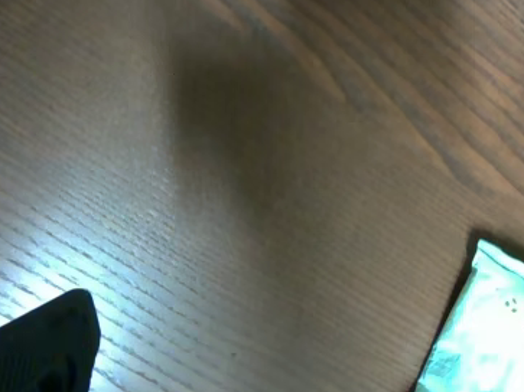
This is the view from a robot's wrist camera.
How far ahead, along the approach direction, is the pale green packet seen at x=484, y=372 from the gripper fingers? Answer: About 0.095m
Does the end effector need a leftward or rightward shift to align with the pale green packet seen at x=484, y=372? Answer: Right
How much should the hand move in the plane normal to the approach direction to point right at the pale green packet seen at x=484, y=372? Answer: 0.087m right, 0.135m down
